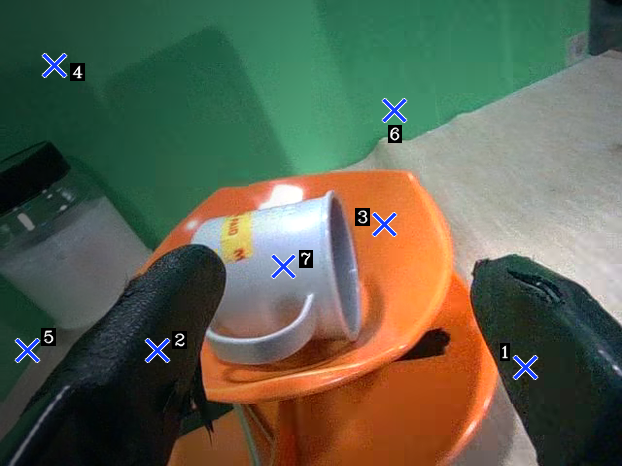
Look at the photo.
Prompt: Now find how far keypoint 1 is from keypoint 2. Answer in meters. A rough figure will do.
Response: That's roughly 0.07 m.

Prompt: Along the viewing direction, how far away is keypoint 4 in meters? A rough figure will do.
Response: Close to 0.33 m.

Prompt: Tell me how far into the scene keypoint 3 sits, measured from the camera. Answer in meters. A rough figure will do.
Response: 0.25 m, roughly.

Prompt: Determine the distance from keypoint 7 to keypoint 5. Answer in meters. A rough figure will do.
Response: 0.31 m

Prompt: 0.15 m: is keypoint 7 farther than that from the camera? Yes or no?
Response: yes

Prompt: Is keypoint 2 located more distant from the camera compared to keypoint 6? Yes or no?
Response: no

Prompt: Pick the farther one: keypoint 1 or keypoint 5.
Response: Keypoint 5 is more distant.

